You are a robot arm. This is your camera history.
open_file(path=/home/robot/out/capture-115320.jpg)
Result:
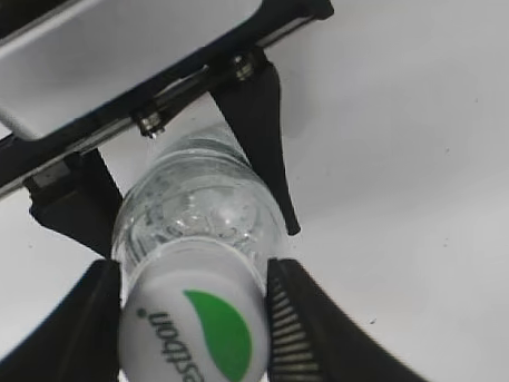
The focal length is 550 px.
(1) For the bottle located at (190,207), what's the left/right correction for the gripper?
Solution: Left 0.1 cm
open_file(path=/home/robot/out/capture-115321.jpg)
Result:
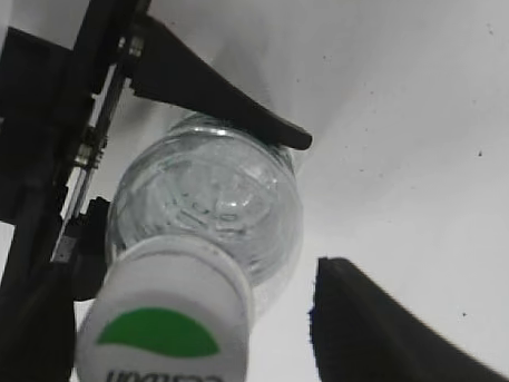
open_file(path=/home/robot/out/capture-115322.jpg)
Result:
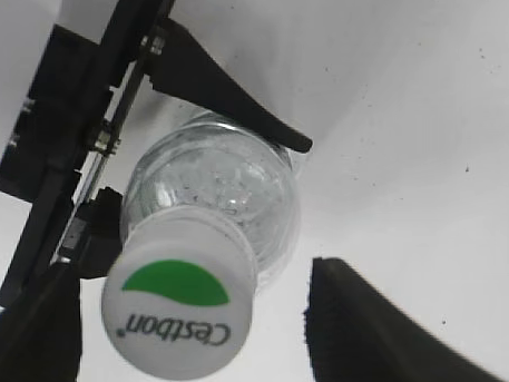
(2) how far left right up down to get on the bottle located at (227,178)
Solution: Right 1.1 cm, then up 0.7 cm
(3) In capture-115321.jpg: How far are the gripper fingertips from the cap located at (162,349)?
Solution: Approx. 2.9 cm
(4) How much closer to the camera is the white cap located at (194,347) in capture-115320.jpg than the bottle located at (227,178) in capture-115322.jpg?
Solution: 6.1 cm
